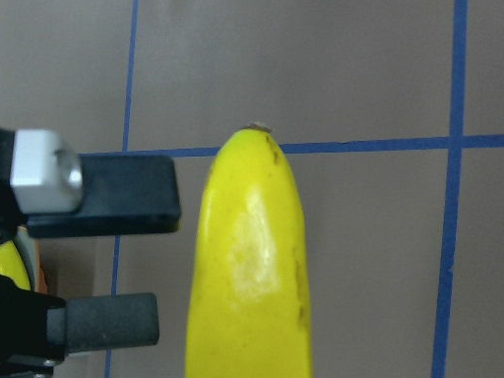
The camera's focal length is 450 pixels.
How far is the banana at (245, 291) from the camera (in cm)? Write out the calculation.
Physical size ~ 3.4 cm
Opposite edges: (192, 291), (308, 291)
Apparent size = 308 - 192 = 116 px
Distance = focal length * physical size / apparent size = 450 * 3.4 / 116 = 13.2 cm
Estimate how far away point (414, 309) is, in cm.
38.1
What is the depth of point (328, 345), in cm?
42.6
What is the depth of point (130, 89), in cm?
61.6
